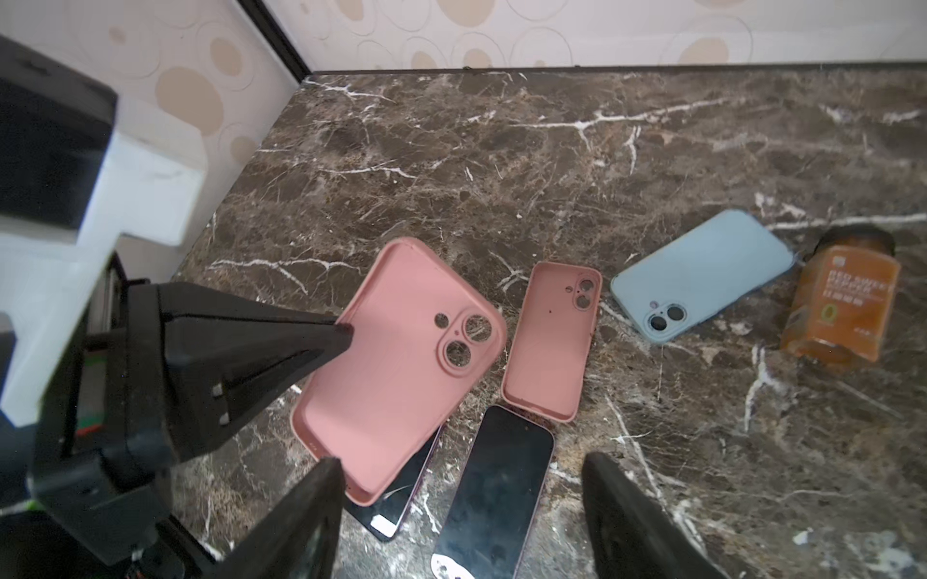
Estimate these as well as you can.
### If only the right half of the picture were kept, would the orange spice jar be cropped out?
no

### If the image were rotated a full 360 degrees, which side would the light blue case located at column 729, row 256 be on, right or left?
right

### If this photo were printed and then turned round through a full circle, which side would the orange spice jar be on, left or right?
right

